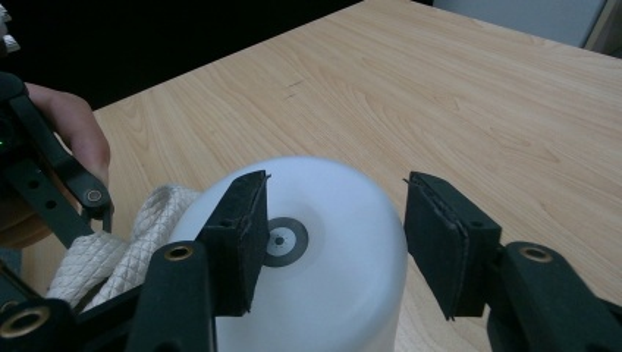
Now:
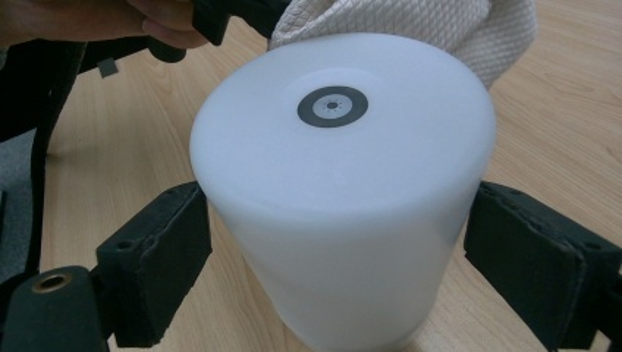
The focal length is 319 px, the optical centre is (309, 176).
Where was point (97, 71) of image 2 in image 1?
hidden
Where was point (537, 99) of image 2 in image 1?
[483, 153]
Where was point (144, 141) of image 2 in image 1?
[122, 201]
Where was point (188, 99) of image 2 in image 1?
[165, 154]
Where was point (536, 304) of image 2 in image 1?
on the gripper
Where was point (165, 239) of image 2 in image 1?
on the gripper
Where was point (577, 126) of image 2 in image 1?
[516, 181]
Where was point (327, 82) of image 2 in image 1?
[275, 213]
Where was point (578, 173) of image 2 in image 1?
[517, 228]
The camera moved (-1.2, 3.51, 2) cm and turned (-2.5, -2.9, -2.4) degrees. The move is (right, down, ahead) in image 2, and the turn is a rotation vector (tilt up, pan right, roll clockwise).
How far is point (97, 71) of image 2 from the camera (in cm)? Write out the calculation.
Same point in image 1: hidden, so can't triangulate
Depth ≈ 40.5 cm
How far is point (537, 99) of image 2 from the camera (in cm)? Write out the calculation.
Same point in image 1: (483, 153)
Lens distortion: small
Corrected for the turn = (483, 153) rotated by (2.5, 2.9, 2.4) degrees = (506, 146)
Parallax in y = 146 - 99 = 47 px
Pixels from centre = 146 - 176 = -30 px
Depth = (focal length * move down - pixels from centre * move ahead) / parallax = (319 * 3.51 - (-30) * 2) / 47 = (1119.69 - (-60)) / 47 = 1179.69 / 47 = 25.1 cm
